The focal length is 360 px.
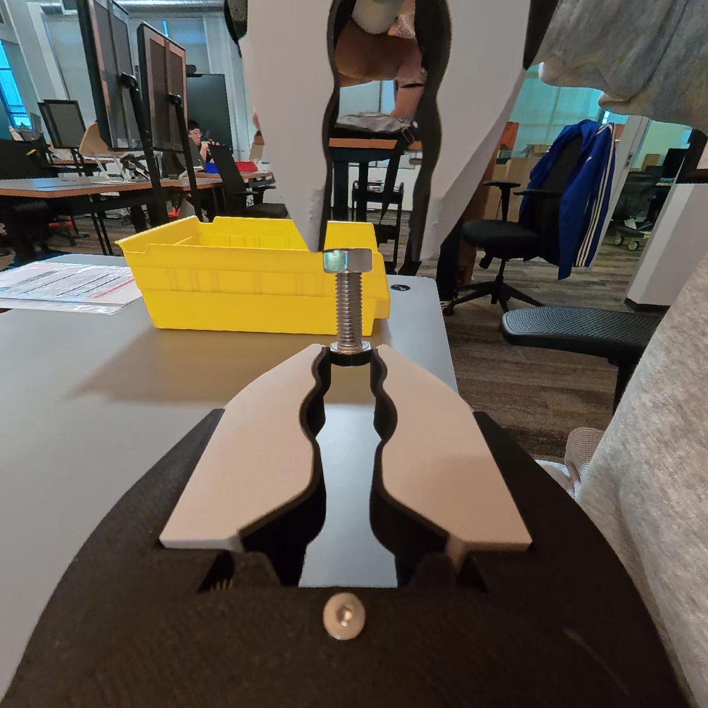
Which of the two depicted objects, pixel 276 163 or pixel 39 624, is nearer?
pixel 39 624

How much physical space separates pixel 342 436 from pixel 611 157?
2416mm

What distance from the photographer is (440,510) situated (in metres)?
0.067

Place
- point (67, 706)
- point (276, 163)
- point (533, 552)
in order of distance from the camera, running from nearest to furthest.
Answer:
point (67, 706) < point (533, 552) < point (276, 163)

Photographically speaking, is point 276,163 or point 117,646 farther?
point 276,163

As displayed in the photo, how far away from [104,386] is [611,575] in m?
0.385

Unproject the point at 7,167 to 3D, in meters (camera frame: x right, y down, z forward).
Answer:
(-2.620, -1.397, 2.751)

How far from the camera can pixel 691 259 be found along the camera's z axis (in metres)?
2.547

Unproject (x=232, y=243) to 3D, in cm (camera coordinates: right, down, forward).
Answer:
(-19.3, -17.3, 57.2)

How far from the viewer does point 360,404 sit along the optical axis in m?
0.318

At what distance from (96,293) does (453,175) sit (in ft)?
1.996

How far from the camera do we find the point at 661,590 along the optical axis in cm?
15.0

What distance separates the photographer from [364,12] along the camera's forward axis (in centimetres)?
13.9

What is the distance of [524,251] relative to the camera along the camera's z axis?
228.3 centimetres

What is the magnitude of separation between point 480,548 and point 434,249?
0.299 feet

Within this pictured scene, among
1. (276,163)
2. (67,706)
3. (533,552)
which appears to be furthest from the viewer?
(276,163)

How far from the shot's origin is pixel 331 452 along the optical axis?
0.860ft

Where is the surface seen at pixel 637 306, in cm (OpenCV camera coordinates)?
(226.5, -36.8, 288.2)

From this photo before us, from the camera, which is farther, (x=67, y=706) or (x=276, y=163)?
(x=276, y=163)

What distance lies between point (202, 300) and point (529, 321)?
0.374 metres

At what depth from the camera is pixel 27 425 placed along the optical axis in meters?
0.276

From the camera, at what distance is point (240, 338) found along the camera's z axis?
0.426 meters

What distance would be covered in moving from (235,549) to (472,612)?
1.57 inches
